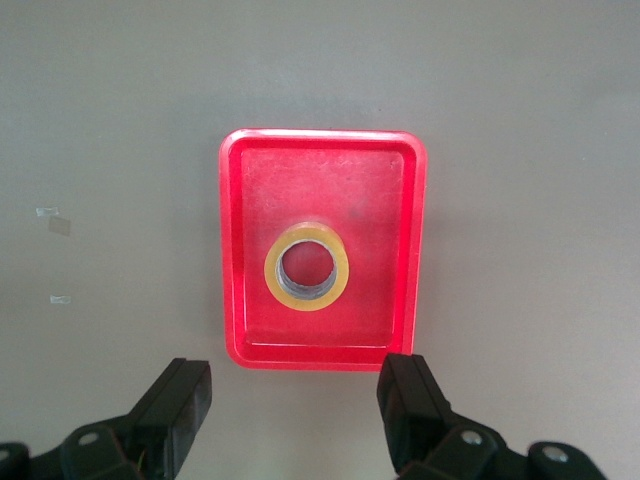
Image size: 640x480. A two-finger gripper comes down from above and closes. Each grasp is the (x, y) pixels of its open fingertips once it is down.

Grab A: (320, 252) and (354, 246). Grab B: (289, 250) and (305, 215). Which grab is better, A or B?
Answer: A

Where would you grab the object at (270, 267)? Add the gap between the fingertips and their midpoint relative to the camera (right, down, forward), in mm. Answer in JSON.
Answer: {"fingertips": [[260, 255], [289, 261]], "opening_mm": 39, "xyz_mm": [-64, 23, 522]}

